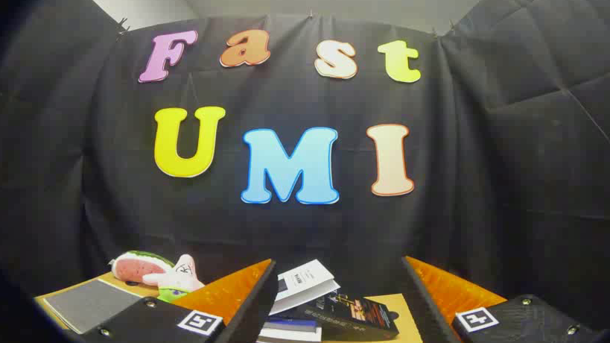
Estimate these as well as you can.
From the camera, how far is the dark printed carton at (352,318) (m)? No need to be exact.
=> It's roughly 0.44m from the lens.
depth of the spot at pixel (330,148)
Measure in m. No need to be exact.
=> About 0.89m.
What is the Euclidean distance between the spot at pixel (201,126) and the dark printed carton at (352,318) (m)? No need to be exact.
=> approx 0.92m
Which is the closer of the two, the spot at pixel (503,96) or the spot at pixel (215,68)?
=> The spot at pixel (503,96) is nearer.
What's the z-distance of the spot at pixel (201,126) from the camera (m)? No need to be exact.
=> Its depth is about 0.92m.
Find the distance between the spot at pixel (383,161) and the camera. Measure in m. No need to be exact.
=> About 0.87m.
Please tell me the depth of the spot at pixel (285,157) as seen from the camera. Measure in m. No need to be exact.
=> About 0.89m from the camera.
